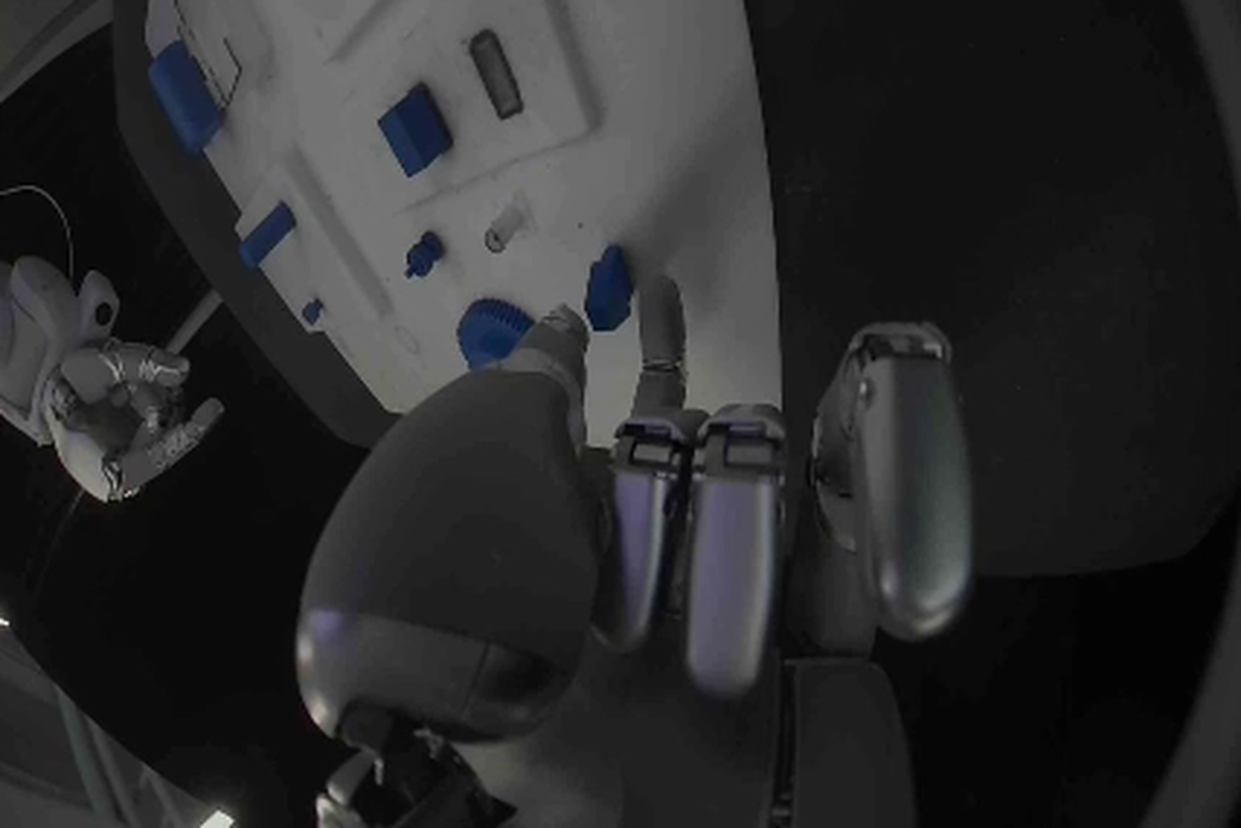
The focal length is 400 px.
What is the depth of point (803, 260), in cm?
12.7
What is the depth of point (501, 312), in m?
0.20
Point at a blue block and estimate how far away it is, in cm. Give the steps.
Pixel: (414, 129)
Endpoints: (402, 104), (430, 161)
Size in pixels = sqrt((430 - 402)**2 + (161 - 104)**2) = 64 px
Actual size ~ 2.0 cm
Depth = focal length * actual size / size in pixels = 400 * 2.0 / 64 = 12.5 cm
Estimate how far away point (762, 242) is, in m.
0.13
